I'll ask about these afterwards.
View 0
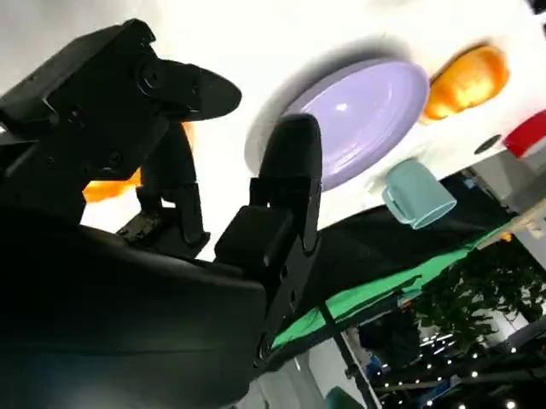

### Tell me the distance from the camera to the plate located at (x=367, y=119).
37.0 cm

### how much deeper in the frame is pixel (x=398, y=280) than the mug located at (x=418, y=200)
54.9 cm

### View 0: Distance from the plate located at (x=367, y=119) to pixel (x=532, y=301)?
436.0 cm

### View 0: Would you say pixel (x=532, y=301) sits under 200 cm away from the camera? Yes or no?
no

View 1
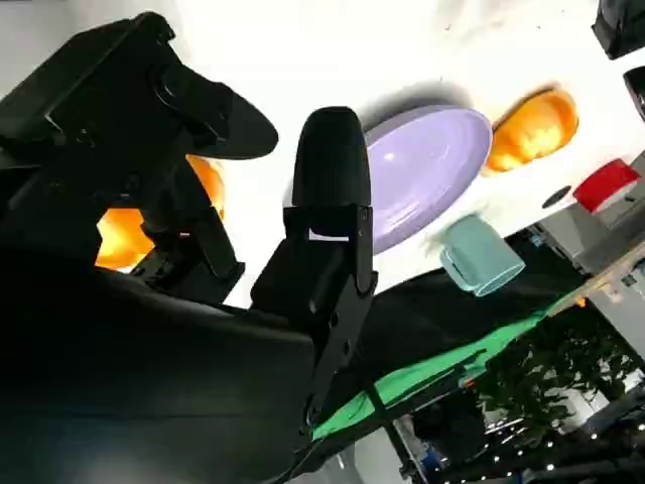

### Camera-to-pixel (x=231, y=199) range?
29.0 cm

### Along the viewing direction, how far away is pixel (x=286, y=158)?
28.3 cm

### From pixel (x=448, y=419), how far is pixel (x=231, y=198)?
369.6 cm

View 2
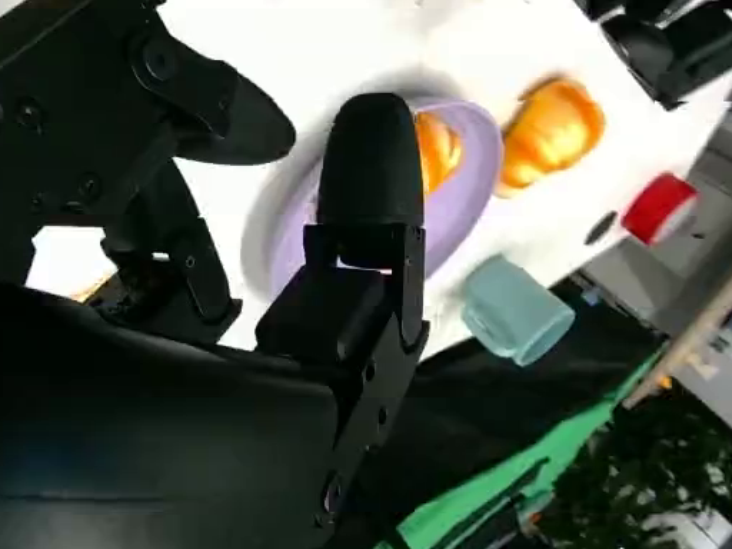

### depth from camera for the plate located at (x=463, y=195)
42.7 cm

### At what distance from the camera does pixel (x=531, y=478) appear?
121.8 cm

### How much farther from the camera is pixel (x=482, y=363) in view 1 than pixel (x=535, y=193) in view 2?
91.2 cm

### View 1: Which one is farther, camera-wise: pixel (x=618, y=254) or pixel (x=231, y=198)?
pixel (x=618, y=254)

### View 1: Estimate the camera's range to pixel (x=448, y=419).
343.0 cm

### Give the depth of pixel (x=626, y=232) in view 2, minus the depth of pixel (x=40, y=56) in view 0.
64.5 cm

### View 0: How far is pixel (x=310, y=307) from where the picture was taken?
90.9 cm

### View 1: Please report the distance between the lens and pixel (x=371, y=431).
129.6 cm

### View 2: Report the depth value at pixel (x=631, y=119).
55.9 cm

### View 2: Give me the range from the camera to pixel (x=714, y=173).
195.5 cm

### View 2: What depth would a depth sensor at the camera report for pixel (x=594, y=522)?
382.3 cm

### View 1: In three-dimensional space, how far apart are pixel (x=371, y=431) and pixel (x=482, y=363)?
49.0 cm

